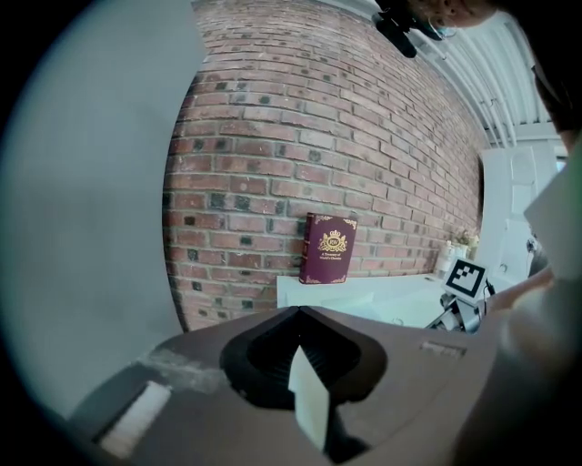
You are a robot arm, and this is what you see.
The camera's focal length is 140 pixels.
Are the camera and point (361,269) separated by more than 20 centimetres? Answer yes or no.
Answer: yes
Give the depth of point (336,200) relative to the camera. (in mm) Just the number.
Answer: 429
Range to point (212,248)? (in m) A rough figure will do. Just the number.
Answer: 0.39
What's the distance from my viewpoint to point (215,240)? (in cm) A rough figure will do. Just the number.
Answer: 39
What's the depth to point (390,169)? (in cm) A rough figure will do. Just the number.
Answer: 44
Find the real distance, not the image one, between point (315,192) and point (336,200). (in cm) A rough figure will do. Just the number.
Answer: 8
